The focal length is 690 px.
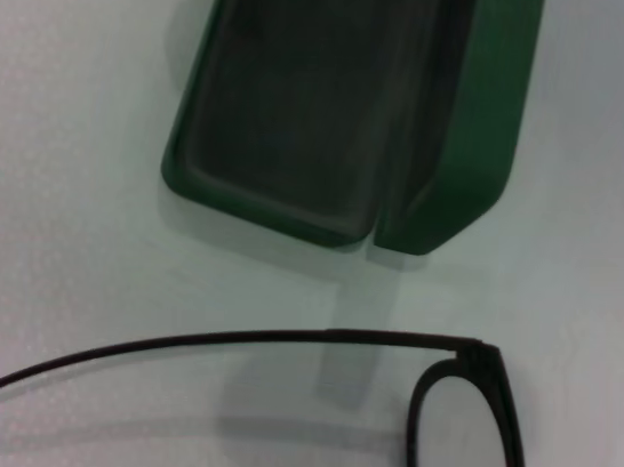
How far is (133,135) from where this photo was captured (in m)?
0.18

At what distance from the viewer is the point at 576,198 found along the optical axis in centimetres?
24.6

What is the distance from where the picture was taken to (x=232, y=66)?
19.3cm

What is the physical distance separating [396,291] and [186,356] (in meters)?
0.07

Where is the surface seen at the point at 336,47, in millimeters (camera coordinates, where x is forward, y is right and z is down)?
(208, 7, -56)

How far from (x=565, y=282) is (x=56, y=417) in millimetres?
166

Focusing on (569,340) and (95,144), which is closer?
(95,144)

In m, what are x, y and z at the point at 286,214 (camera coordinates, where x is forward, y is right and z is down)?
(0.192, -0.007, -0.005)

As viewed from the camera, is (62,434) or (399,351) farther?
(399,351)

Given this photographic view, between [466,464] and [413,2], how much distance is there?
144 mm

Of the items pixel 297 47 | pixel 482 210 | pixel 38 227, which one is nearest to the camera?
pixel 482 210

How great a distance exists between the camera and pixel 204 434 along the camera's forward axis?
181mm

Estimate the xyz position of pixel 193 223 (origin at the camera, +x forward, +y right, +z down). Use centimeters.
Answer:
(18.8, -3.2, -0.3)

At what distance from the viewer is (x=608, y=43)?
0.26m

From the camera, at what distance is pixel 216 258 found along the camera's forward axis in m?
0.19

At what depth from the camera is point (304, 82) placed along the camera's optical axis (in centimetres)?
20.2

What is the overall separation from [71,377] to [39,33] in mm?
88

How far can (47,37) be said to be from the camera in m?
0.18

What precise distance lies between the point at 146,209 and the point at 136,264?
0.049 feet

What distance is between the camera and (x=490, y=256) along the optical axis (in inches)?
8.95

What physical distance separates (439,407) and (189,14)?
0.14 meters

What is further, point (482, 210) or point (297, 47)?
point (297, 47)

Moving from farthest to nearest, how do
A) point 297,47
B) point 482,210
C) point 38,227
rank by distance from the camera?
point 297,47, point 38,227, point 482,210
